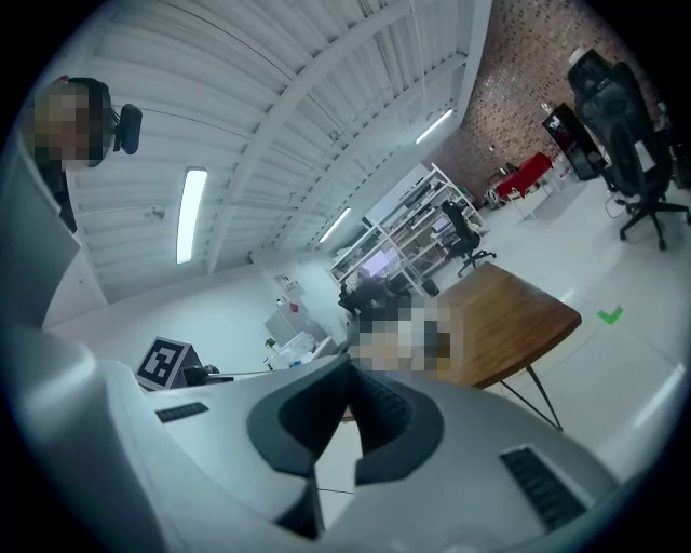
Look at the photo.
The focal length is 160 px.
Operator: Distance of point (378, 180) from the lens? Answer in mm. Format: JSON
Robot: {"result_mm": 3339}
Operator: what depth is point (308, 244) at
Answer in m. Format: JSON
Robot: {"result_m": 4.065}
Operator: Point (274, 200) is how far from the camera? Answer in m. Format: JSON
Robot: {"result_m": 2.155}
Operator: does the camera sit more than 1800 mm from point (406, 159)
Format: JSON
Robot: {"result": true}
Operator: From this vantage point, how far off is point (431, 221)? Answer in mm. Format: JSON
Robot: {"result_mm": 2960}
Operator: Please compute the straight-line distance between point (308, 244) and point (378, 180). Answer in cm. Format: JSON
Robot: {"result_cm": 228.4}
